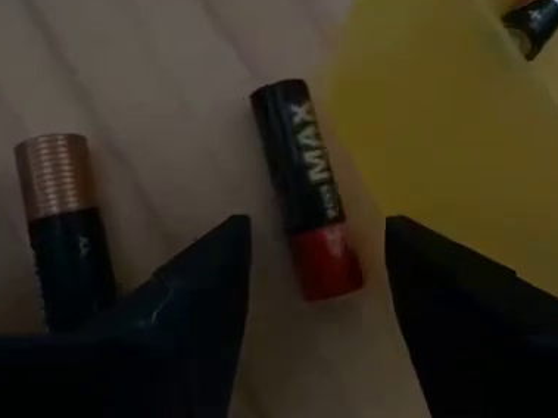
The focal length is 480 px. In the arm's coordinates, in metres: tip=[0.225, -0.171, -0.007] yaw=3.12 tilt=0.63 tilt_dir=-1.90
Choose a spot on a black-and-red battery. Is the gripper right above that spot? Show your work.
Black-and-red battery: pixel (305, 189)
Going straight down, the gripper lands at: (319, 236)
Offset right in the image ≈ -0.005 m
Offset up in the image ≈ 0.010 m
Image right, in the arm's axes = (cos(yaw), sin(yaw)) = (cos(3.12), sin(3.12)) = (-1.000, 0.022)
Image up, in the arm's axes = (-sin(yaw), cos(yaw)) = (-0.022, -1.000)
Move = offset right * image right + offset up * image up = -0.005 * (-1.000, 0.022) + 0.010 * (-0.022, -1.000) = (0.005, -0.010) m
New position = tip + move = (0.225, -0.171) + (0.005, -0.010) = (0.230, -0.181) m
Length of the move = sqrt(0.005^2 + (-0.010)^2) = 0.011 m
Lined up (within 0.02 m)? 0.011 < 0.02, so yes
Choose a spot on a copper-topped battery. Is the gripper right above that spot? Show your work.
Copper-topped battery: pixel (64, 220)
Going straight down, the gripper lands at: (319, 236)
Offset right in the image ≈ -0.054 m
Offset up in the image ≈ 0.003 m
Image right, in the arm's axes = (cos(yaw), sin(yaw)) = (cos(3.12), sin(3.12)) = (-1.000, 0.022)
Image up, in the arm's axes = (-sin(yaw), cos(yaw)) = (-0.022, -1.000)
Move = offset right * image right + offset up * image up = -0.054 * (-1.000, 0.022) + 0.003 * (-0.022, -1.000) = (0.054, -0.004) m
New position = tip + move = (0.225, -0.171) + (0.054, -0.004) = (0.279, -0.175) m
Length of the move = sqrt(0.054^2 + (-0.004)^2) = 0.054 m
Lined up (within 0.02 m)? 0.054 >= 0.02, so no
